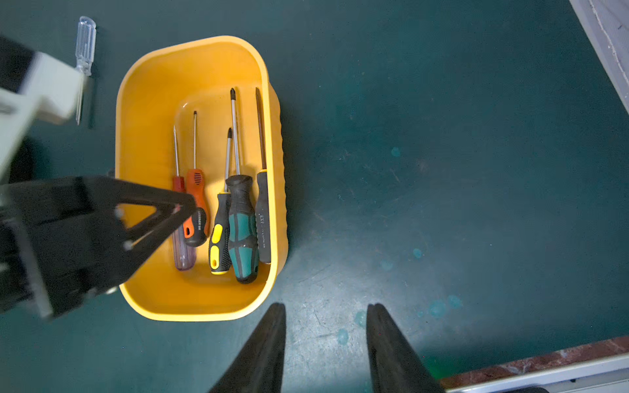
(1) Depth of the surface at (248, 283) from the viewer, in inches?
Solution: 9.3 inches
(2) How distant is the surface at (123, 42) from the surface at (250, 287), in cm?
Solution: 38.7 centimetres
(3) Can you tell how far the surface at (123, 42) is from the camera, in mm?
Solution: 330 millimetres
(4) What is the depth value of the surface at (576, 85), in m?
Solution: 0.230 metres
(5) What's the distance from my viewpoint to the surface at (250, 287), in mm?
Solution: 237 millimetres
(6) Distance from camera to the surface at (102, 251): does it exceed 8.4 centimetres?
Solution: yes
